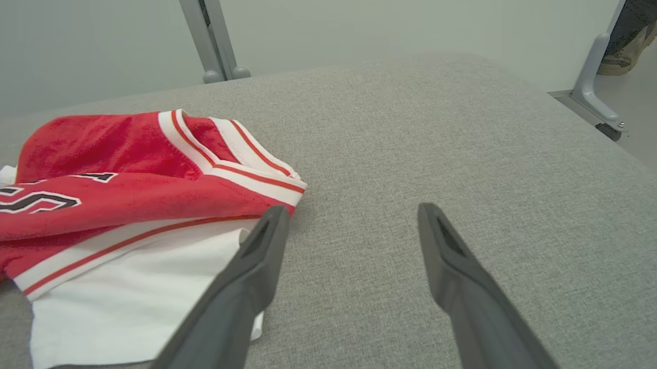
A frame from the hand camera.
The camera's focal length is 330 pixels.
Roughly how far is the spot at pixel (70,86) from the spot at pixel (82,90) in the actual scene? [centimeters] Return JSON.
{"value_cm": 2.4}
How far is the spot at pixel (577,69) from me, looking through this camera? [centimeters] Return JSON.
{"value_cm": 90.7}
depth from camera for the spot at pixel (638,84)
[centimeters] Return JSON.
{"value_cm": 127.5}
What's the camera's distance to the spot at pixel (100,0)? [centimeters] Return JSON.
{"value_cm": 65.0}
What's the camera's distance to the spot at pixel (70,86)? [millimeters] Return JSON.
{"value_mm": 741}
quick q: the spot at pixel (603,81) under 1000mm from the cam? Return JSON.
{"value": false}
